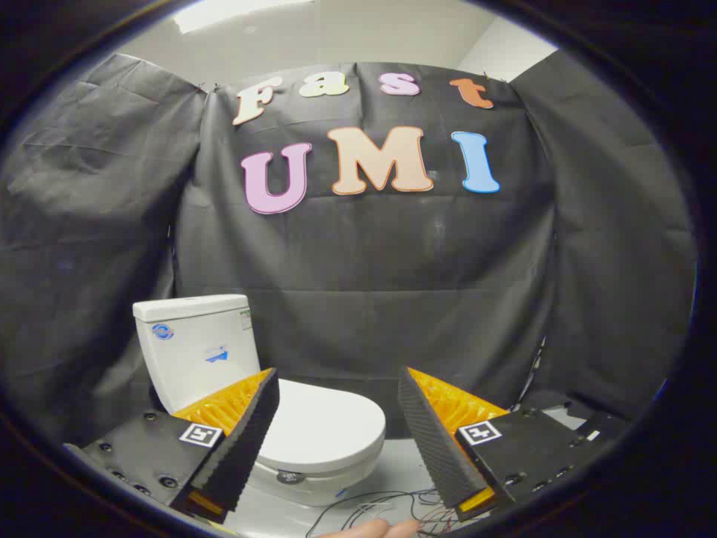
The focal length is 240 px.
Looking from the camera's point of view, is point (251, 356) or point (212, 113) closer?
point (251, 356)

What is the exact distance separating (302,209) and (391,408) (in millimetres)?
894

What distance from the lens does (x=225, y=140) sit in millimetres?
827

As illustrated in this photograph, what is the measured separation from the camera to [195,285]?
0.819 meters

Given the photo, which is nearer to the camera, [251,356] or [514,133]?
[251,356]

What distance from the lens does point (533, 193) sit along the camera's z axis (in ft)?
2.412

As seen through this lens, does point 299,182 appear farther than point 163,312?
Yes

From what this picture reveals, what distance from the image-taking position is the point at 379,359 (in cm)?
79.6

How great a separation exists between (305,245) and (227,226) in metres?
0.342

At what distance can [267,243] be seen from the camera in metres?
0.833

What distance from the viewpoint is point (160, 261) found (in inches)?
28.78

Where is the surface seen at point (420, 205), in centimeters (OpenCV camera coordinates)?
(20.7, -24.2, 77.6)

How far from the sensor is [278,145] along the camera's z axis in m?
0.801

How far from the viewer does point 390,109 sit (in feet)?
2.447

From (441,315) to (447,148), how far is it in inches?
27.03

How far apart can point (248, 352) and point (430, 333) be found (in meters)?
0.598

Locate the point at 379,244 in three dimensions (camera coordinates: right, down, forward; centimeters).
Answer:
(6.8, -9.2, 80.1)

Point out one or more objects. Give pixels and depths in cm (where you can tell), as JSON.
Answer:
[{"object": "pale ceiling", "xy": [339, 33]}, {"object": "tank", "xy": [196, 347], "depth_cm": 47.9}, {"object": "toilet lid", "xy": [327, 426]}, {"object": "floor", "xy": [397, 466]}]
